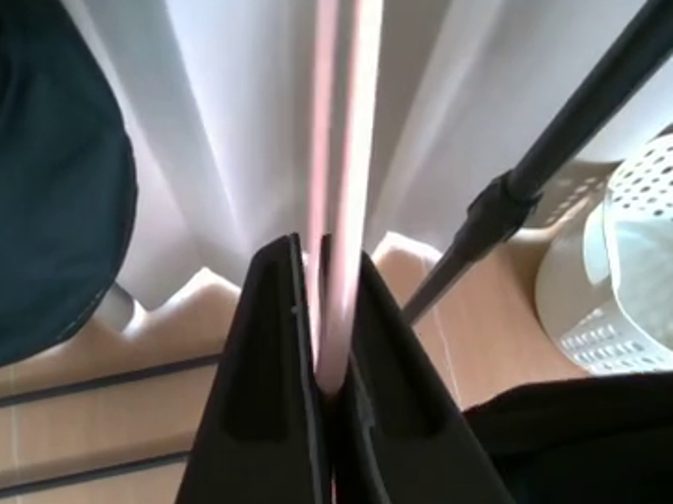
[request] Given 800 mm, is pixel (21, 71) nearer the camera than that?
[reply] yep
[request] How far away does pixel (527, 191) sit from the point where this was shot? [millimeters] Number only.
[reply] 340
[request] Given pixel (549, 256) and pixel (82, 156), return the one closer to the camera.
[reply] pixel (82, 156)
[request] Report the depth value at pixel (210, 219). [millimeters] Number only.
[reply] 808
